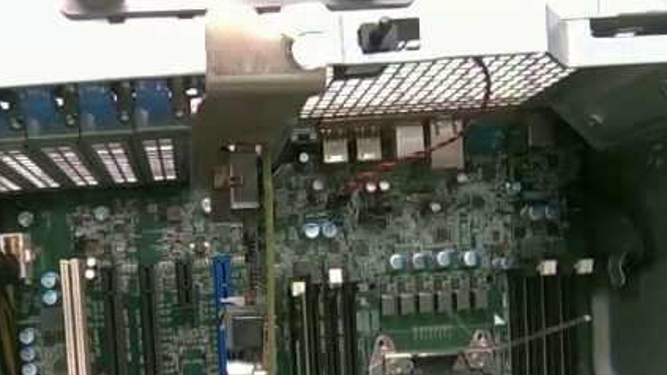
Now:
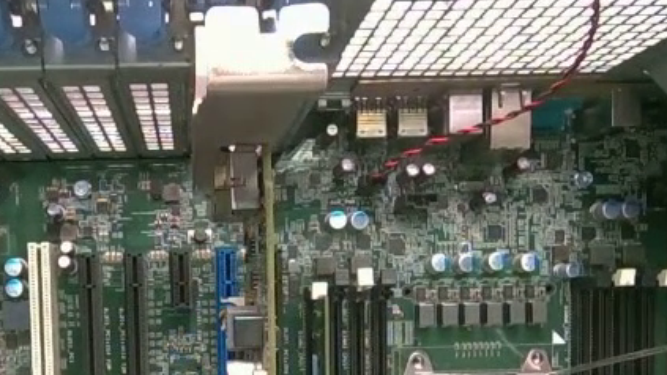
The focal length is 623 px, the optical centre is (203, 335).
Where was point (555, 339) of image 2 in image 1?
[497, 320]
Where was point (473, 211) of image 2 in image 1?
[424, 218]
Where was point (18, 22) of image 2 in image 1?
[60, 102]
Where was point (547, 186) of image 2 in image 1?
[484, 195]
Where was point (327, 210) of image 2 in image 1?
[303, 222]
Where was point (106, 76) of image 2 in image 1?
[126, 137]
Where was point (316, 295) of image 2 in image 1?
[296, 292]
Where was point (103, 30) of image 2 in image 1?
[123, 106]
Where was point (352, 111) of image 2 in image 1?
[319, 141]
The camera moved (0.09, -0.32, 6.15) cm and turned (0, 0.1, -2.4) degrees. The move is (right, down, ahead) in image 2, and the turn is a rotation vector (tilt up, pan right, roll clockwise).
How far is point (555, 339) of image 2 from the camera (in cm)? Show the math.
Match in image 1: (497, 320)
Lens distortion: small
With the camera's turn undone = (497, 320) rotated by (0, -0.1, 2.4) degrees = (496, 332)
Shift in x = 496 - 555 = -59 px
Pixels from centre = 496 - 203 = 293 px
Depth = (focal length * move right - pixels from centre * move ahead) / shift = (623 * 0.09 - 293 * 6.15) / (-59) = (56.07 - 1801.95) / (-59) = -1745.88 / (-59) = 29.6 cm
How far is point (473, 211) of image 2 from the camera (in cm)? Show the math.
Match in image 1: (424, 218)
Lens distortion: small
With the camera's turn undone = (424, 218) rotated by (0, -0.1, 2.4) degrees = (427, 227)
Shift in x = 427 - 473 = -46 px
Pixels from centre = 427 - 203 = 224 px
Depth = (focal length * move right - pixels from centre * move ahead) / shift = (623 * 0.09 - 224 * 6.15) / (-46) = (56.07 - 1377.6) / (-46) = -1321.53 / (-46) = 28.7 cm
